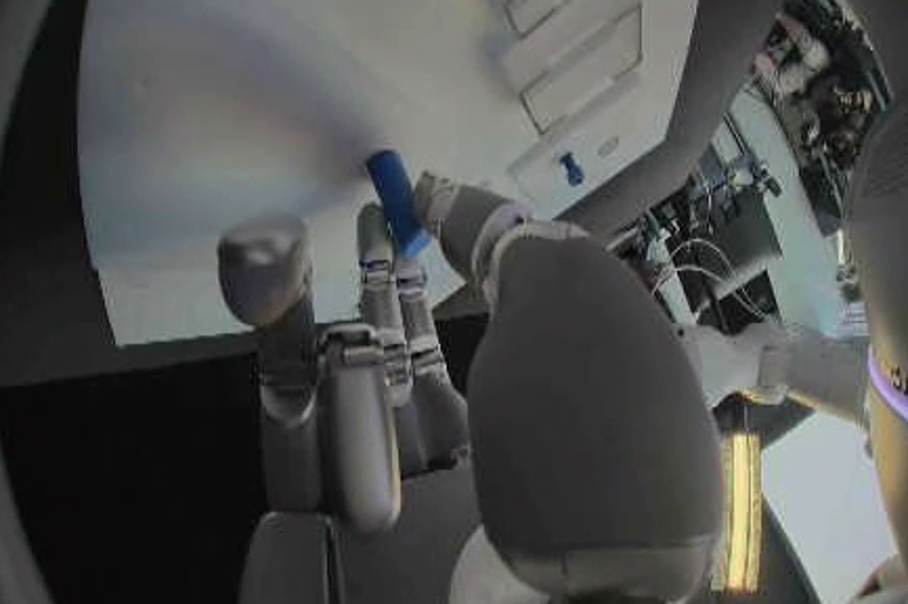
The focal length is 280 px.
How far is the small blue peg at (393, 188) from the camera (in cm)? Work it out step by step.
Actual size ≈ 4.1 cm
Edge pixels: (380, 152), (415, 251)
Size in pixels = √((415 - 380)² + (251 - 152)²) = 105 px
Distance = focal length · actual size / size in pixels = 280 · 4.1 / 105 = 10.9 cm
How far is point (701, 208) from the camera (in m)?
1.145
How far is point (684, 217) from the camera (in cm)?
70.9
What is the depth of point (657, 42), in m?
0.130
